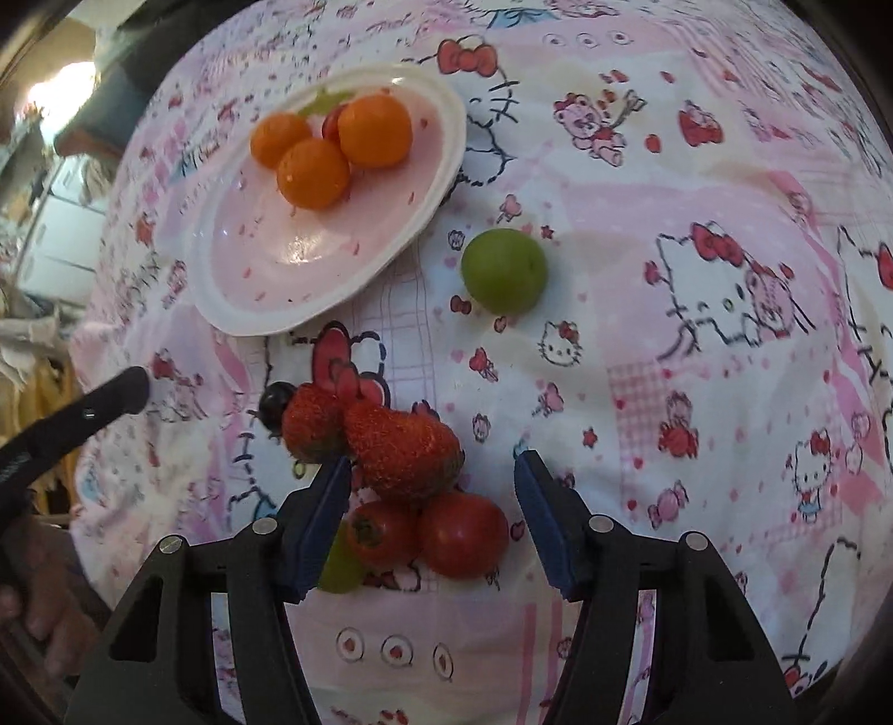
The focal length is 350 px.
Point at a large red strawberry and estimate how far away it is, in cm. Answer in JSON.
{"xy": [411, 457], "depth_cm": 11.0}
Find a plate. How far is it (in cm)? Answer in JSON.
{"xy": [268, 265], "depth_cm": 18.8}
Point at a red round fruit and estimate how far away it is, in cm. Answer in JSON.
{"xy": [463, 530], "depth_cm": 10.1}
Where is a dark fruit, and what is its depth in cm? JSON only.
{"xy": [274, 401], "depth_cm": 15.2}
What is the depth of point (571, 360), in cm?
11.6
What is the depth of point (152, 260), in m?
0.23
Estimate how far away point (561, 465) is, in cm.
11.1
